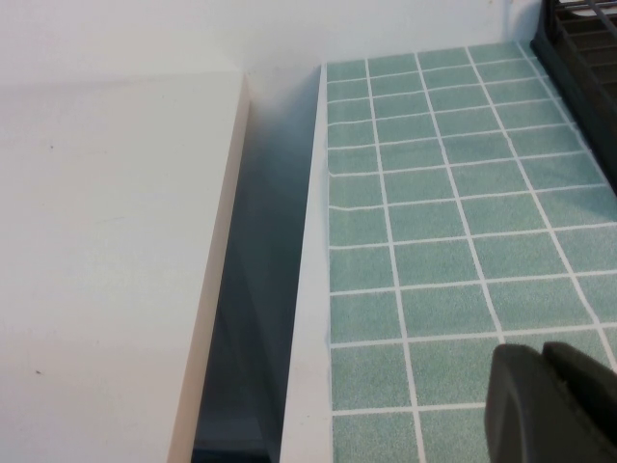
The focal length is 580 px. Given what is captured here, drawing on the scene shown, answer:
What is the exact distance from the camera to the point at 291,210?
71.3 cm

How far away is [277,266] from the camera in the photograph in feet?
2.537

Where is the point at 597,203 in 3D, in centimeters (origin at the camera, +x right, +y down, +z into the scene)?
(18.8, -2.2, 38.8)

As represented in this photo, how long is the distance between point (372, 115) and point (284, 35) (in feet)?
0.447

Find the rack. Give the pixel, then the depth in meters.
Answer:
(584, 58), 0.493 meters

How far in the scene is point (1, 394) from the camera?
1.067 ft

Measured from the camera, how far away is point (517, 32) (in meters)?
0.572

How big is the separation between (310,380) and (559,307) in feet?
0.467

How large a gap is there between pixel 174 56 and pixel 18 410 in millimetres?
397

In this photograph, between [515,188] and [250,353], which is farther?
[250,353]

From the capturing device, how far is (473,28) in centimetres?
57.1

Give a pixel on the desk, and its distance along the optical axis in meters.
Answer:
(434, 192), 0.422 meters

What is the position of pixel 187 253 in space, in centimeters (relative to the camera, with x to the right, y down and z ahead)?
(-8.4, 1.1, 40.0)

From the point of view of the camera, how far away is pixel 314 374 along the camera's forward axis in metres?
0.314

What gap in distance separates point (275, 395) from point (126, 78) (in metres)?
0.539

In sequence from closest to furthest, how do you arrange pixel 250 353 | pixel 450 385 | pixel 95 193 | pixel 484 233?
1. pixel 450 385
2. pixel 484 233
3. pixel 95 193
4. pixel 250 353

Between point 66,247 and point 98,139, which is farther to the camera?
point 98,139

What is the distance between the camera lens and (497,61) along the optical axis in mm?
563

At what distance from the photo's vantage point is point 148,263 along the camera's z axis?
39.5 centimetres
